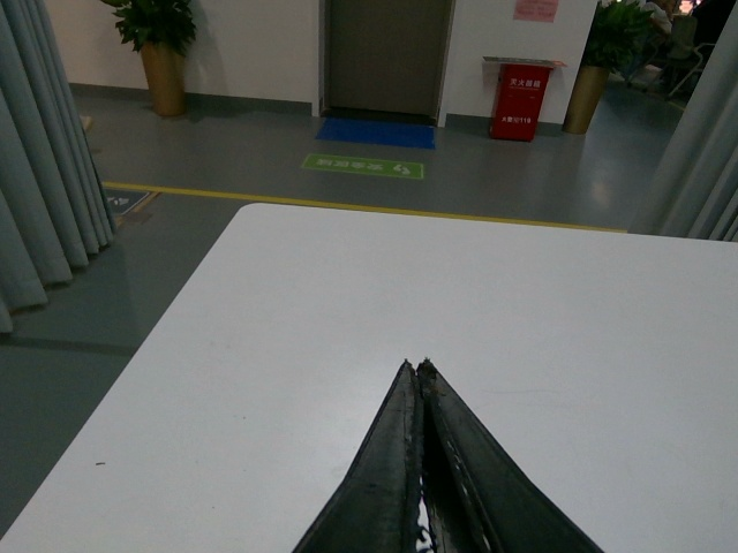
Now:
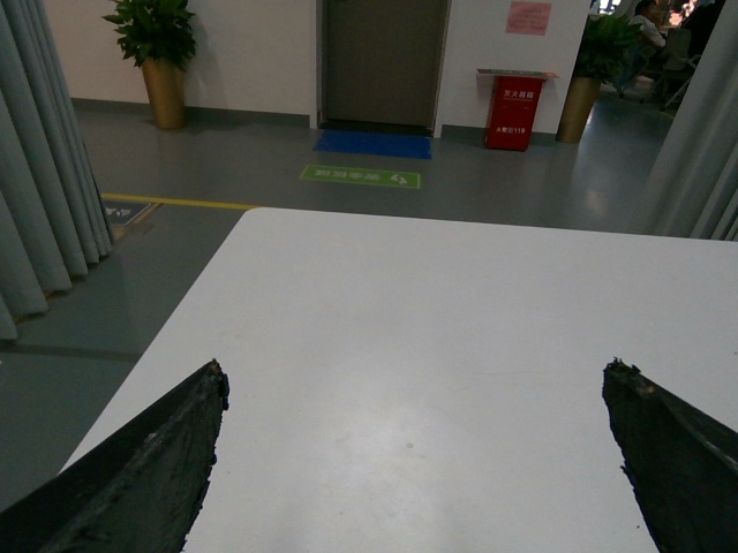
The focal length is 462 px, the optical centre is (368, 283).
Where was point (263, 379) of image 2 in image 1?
[255, 397]
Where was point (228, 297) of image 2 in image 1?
[220, 303]
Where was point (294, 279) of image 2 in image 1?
[291, 283]
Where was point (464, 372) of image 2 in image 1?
[471, 390]
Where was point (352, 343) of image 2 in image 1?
[351, 356]
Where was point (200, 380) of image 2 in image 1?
on the gripper
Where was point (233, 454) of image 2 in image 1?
[219, 485]
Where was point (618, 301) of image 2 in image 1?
[634, 309]
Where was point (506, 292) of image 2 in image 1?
[516, 298]
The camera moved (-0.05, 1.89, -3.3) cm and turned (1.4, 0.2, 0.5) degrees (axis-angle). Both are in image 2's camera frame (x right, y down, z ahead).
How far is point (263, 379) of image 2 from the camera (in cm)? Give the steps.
Match in image 1: (255, 397)
Lens distortion: small
With the camera's turn undone = (255, 397) rotated by (-1.4, -0.2, -0.5) degrees = (254, 410)
Disparity in y = 410 - 379 = 31 px
Pixels from centre = 410 - 283 = 127 px
Depth = (focal length · move down - pixels from centre · move ahead) / disparity = (462 · 1.89 - 127 · (-3.3)) / 31 = (873.18 - (-419.1)) / 31 = 1292.28 / 31 = 41.7 cm
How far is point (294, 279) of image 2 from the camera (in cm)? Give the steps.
Match in image 1: (291, 283)
Lens distortion: small
With the camera's turn undone = (291, 283) rotated by (-1.4, -0.2, -0.5) degrees = (289, 295)
Disparity in y = 295 - 279 = 16 px
Pixels from centre = 295 - 283 = 12 px
Depth = (focal length · move down - pixels from centre · move ahead) / disparity = (462 · 1.89 - 12 · (-3.3)) / 16 = (873.18 - (-39.6)) / 16 = 912.78 / 16 = 57.0 cm
